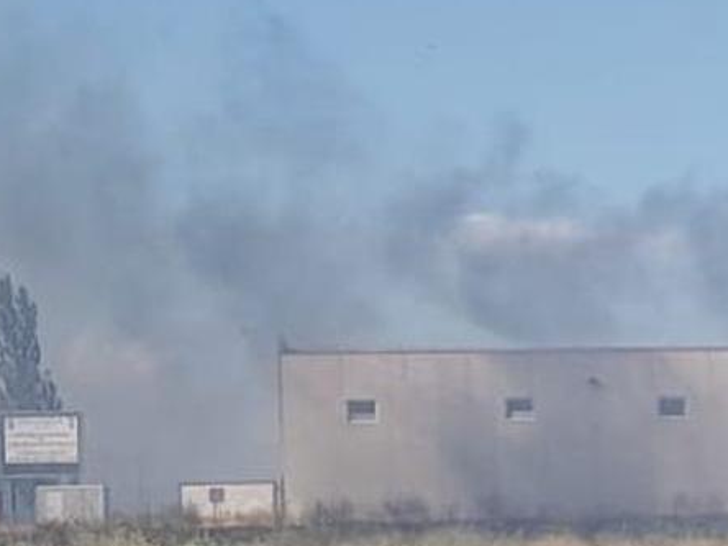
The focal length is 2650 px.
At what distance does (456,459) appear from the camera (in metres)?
77.9

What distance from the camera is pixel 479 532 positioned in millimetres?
68702

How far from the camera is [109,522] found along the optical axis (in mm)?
77909

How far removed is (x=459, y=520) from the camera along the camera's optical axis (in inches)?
2982

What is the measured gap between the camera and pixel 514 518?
246ft

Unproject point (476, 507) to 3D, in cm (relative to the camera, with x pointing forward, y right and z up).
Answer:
(7708, 327, -683)

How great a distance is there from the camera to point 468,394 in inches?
3068

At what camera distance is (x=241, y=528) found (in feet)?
234

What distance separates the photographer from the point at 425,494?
3104 inches

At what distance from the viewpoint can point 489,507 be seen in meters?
76.6
